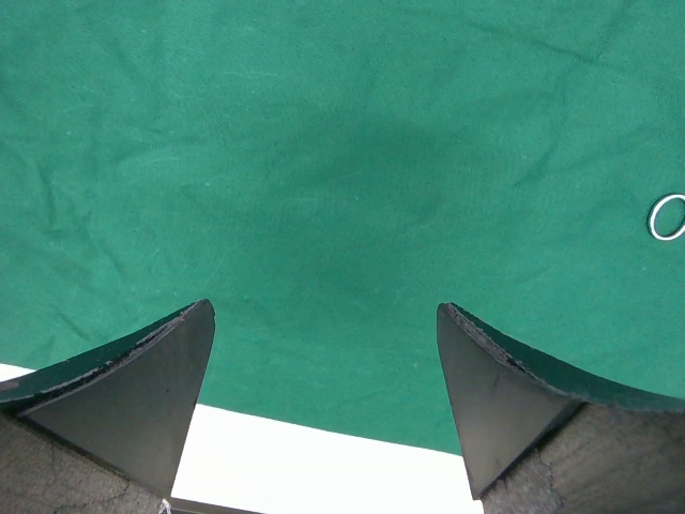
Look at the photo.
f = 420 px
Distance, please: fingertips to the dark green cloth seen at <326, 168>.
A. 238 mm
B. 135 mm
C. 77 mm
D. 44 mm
B
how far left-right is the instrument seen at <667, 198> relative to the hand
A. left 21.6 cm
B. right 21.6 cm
B
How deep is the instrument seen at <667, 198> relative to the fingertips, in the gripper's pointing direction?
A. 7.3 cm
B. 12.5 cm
B
